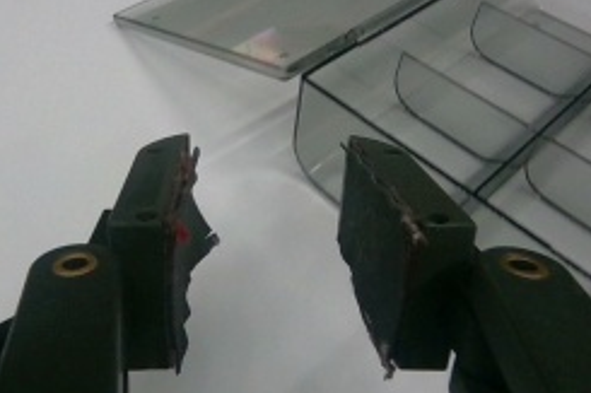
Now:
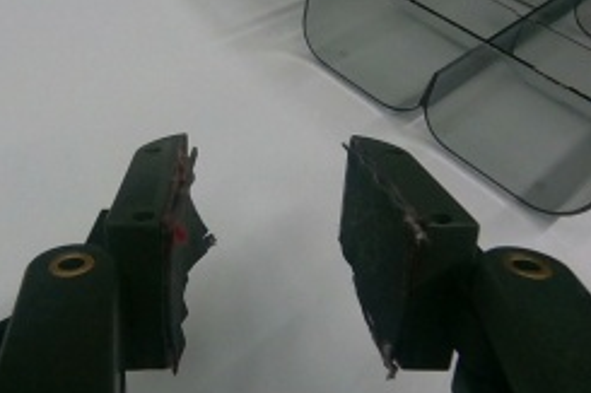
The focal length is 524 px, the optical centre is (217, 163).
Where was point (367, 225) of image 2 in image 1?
on the gripper
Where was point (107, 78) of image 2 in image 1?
[82, 216]
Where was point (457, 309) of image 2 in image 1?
on the gripper
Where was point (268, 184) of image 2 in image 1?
[256, 355]
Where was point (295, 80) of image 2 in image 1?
[286, 208]
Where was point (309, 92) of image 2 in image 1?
[302, 224]
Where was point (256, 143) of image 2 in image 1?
[243, 298]
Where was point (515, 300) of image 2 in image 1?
on the gripper
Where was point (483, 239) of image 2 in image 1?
out of view
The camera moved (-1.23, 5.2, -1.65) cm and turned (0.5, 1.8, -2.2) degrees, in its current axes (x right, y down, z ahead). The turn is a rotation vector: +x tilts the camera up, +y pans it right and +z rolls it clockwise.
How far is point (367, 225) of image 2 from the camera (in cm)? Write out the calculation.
In image 1: it moves with the camera, so can't triangulate
Depth ≈ 9.2 cm
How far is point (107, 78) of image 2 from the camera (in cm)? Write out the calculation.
In image 1: (82, 216)
Lens distortion: small
Without the rotation = (82, 216) rotated by (-0.5, -1.8, 2.2) degrees = (62, 216)
Disparity in y = 216 − 78 = 138 px
Pixels from centre = 216 − 163 = 53 px
Depth = (focal length × move down − pixels from centre × move ahead) / disparity = (524 × 5.2 − 53 × (-1.65)) / 138 = (2724.8 − (-87.45)) / 138 = 2812.25 / 138 = 20.4 cm
